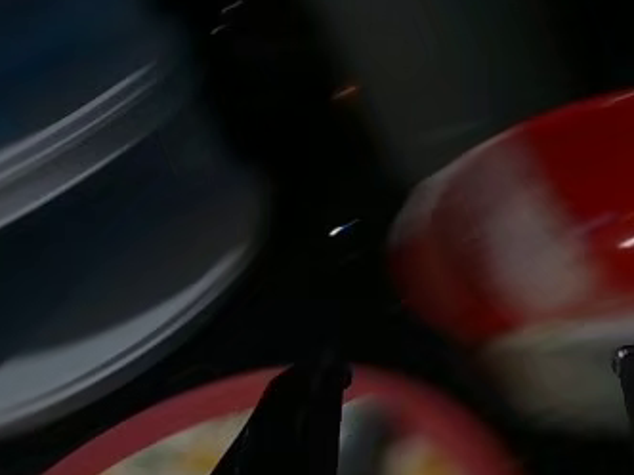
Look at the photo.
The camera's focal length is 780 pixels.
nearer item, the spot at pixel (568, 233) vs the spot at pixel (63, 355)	The spot at pixel (568, 233).
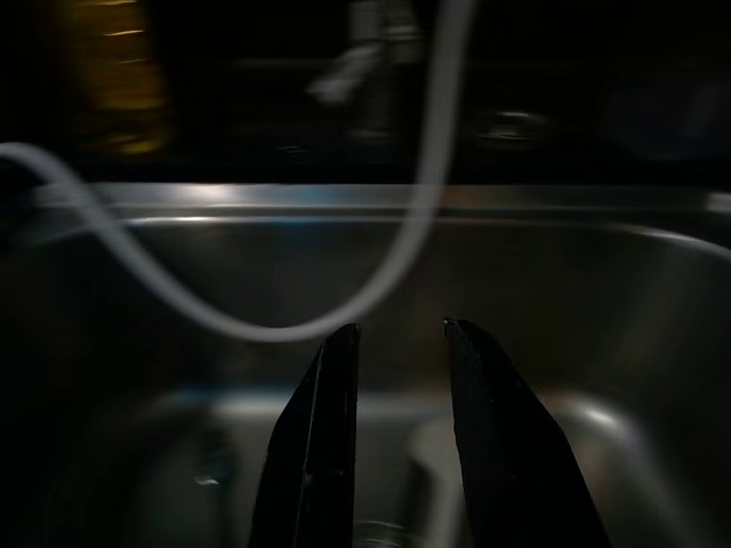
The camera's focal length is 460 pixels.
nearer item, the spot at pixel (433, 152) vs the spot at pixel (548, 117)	The spot at pixel (433, 152).
